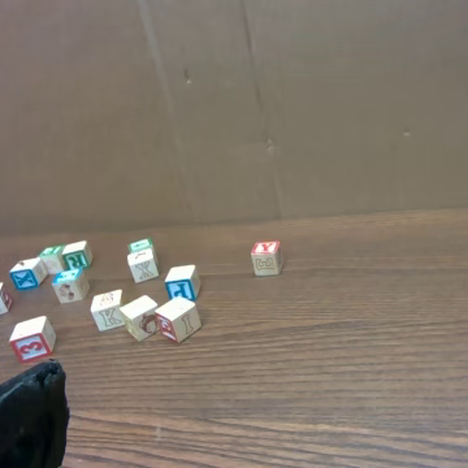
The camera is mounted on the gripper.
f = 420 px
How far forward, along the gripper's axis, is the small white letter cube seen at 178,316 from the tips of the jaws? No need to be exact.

About 27 cm.

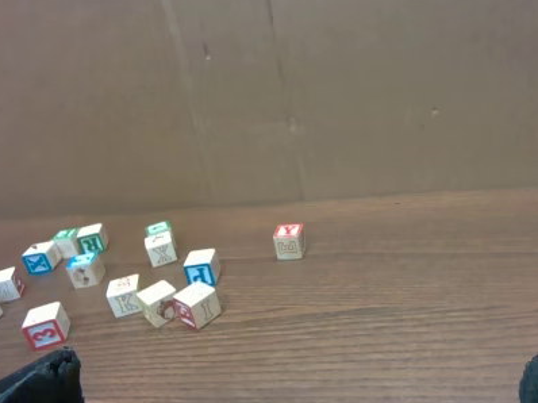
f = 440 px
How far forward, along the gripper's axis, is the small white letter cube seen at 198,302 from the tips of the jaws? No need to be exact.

About 27 cm.

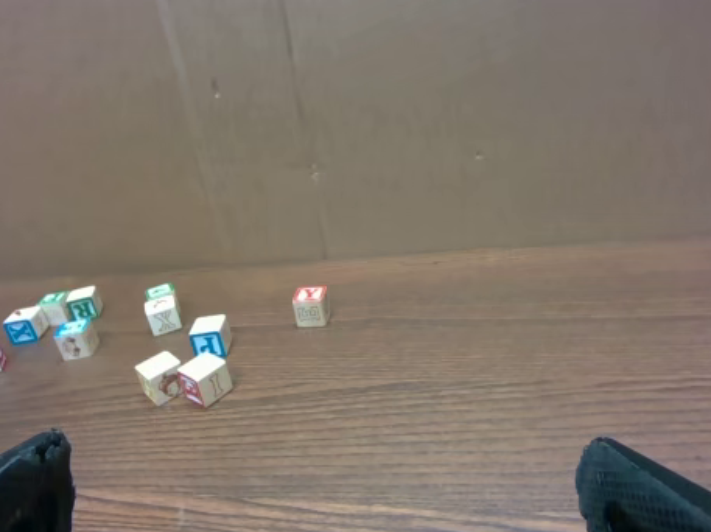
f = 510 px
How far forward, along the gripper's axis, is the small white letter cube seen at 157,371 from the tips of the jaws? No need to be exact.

About 28 cm.

